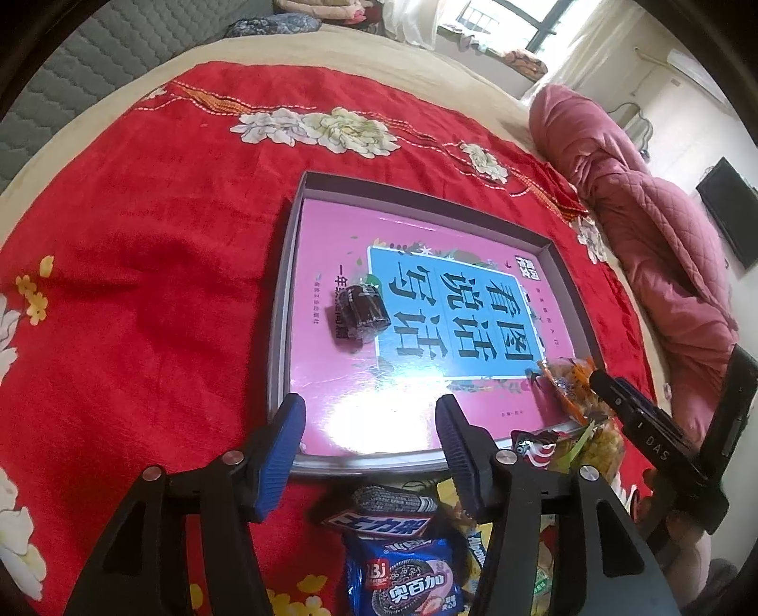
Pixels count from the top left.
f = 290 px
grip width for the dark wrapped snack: 1.1 inches
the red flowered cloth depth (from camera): 6.0 inches
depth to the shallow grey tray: 6.5 inches
